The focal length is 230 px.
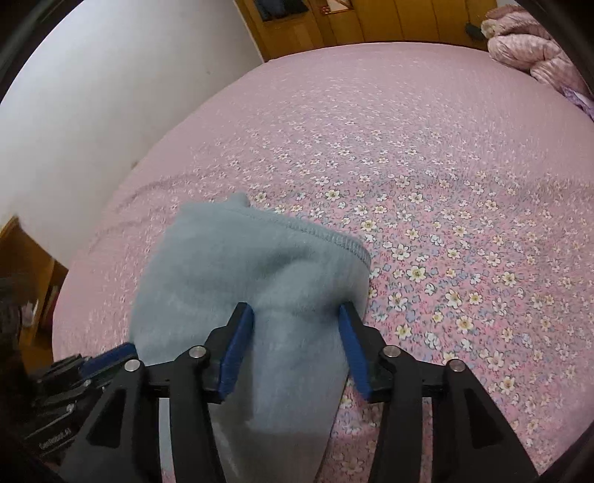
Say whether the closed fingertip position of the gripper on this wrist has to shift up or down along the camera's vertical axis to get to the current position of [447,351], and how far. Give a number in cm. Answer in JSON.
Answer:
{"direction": "down", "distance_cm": 2.7}

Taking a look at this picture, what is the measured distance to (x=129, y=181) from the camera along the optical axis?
1.810 ft

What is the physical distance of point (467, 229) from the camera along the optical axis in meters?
0.150

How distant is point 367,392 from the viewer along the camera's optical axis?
0.062 metres

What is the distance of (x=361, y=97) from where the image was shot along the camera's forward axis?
14.05 inches

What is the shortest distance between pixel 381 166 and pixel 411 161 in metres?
0.038

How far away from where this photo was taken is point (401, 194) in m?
0.191

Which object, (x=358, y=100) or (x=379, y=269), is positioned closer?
(x=379, y=269)

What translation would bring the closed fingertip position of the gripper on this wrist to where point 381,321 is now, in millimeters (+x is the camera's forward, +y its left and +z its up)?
(9, -55, -11)

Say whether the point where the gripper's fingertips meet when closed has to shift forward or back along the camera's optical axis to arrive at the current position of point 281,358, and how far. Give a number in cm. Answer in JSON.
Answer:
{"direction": "back", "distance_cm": 2.5}

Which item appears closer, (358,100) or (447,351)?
(447,351)

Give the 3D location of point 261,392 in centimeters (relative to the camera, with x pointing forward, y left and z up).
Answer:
(9.8, 1.7, -7.2)

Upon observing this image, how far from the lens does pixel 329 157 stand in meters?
0.264

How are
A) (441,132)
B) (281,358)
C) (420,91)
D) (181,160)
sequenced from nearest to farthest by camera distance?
(281,358) < (441,132) < (420,91) < (181,160)

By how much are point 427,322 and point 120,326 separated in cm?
30.4

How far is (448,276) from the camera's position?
5.34 inches

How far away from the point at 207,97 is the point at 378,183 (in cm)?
266.1

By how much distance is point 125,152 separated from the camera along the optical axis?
135.9 centimetres

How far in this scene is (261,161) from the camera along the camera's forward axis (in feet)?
1.020

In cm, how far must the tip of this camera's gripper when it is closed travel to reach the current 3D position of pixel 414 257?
9.4

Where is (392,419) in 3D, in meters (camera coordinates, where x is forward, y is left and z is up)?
(0.045, -0.026, -0.046)

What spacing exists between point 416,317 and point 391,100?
37.7cm

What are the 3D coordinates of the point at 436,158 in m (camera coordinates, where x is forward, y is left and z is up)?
(0.212, -0.161, 0.105)

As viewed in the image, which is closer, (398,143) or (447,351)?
(447,351)

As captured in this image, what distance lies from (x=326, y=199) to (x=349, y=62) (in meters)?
0.700

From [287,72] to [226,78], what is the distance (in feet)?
7.458

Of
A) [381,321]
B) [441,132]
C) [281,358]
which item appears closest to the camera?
[281,358]
